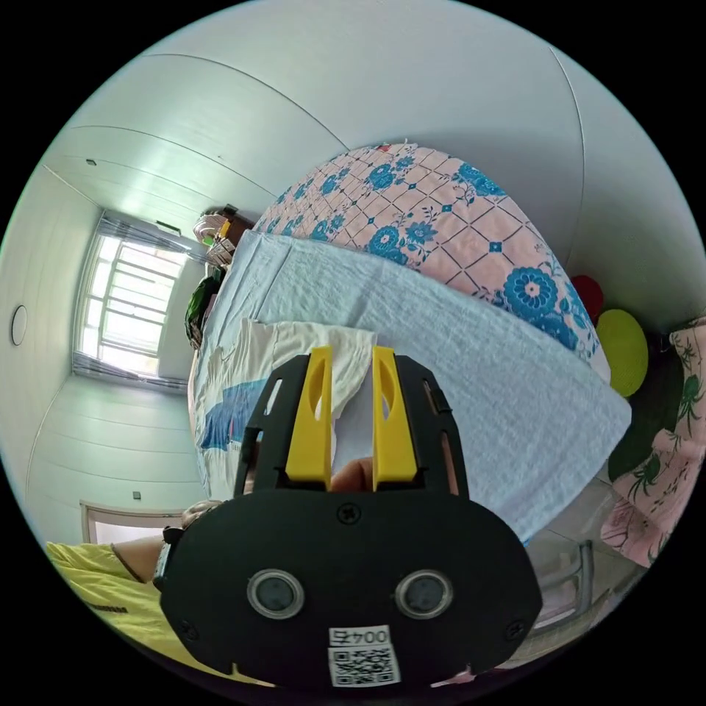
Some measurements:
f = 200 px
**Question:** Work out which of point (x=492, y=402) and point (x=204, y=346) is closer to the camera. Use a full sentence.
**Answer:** Measured from the camera, the closer of point (x=492, y=402) and point (x=204, y=346) is point (x=492, y=402).

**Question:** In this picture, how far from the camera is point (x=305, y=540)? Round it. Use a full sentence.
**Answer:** In camera coordinates, point (x=305, y=540) has a depth of 4cm.

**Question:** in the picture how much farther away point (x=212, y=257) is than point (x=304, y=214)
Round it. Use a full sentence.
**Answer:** In this image, point (x=212, y=257) is behind point (x=304, y=214) by roughly 174cm.

